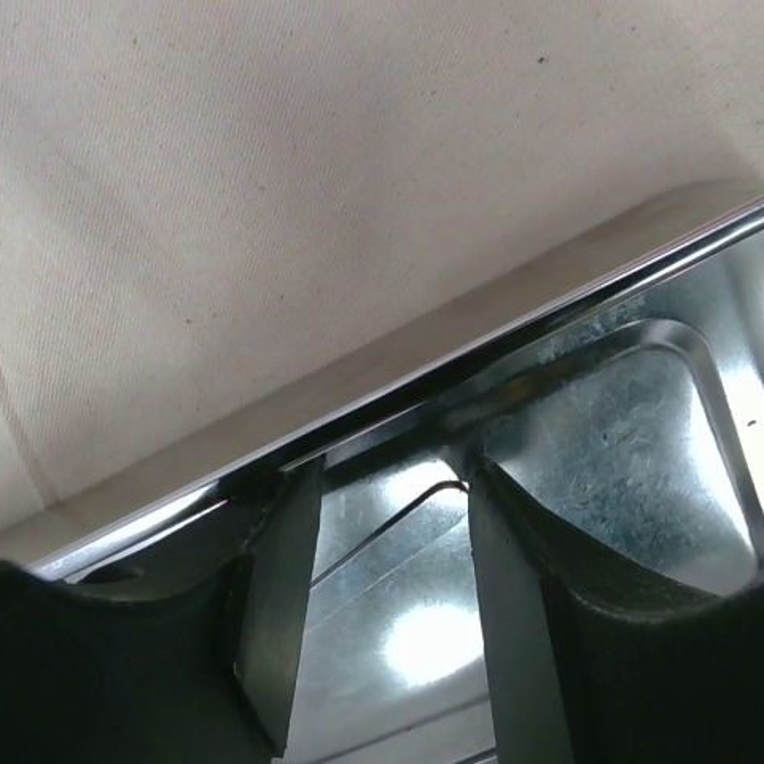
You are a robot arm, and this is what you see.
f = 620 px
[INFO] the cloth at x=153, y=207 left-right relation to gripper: left
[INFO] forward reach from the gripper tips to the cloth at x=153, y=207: 1.0 inches
